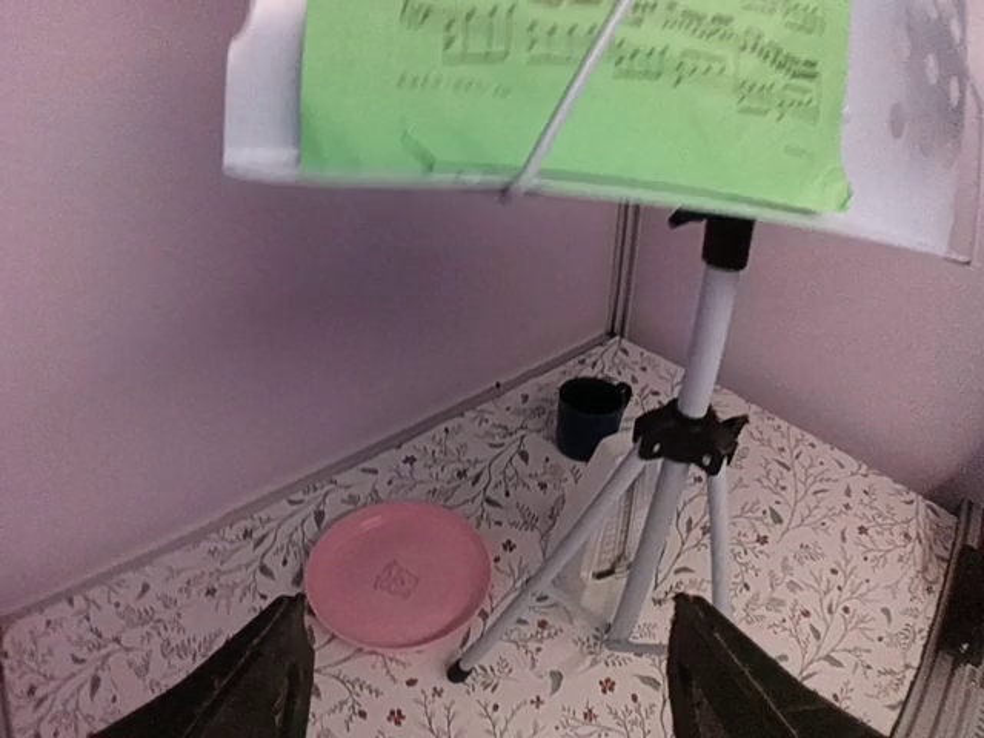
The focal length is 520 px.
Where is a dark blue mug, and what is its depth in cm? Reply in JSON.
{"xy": [592, 422], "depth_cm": 65.5}
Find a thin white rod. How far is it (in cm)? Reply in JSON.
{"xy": [718, 292], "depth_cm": 24.6}
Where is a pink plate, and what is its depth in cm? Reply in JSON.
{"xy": [397, 575], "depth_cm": 53.0}
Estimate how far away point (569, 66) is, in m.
0.128
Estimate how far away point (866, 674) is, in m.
0.384
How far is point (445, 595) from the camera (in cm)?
51.1
